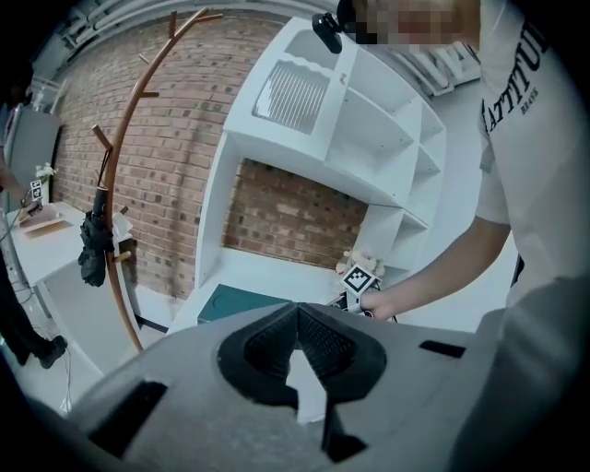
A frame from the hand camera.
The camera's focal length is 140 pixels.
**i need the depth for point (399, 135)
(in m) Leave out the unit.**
0.455

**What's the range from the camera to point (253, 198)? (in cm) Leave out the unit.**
66.0

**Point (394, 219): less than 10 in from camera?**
No.

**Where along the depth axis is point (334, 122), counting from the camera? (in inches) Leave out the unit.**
13.4

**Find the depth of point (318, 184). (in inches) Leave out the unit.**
27.9

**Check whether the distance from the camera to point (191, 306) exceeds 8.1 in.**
Yes.

